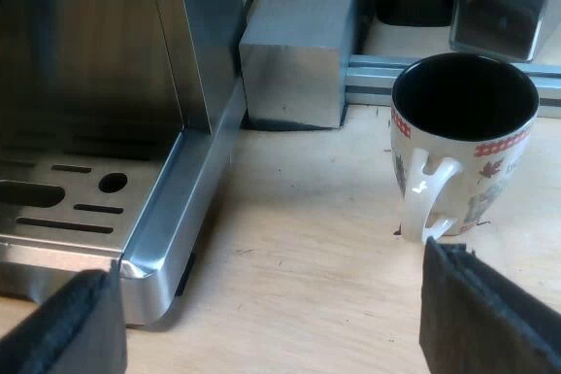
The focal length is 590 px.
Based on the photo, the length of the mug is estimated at 4.5 inches.
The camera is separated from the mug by 13.5 inches.
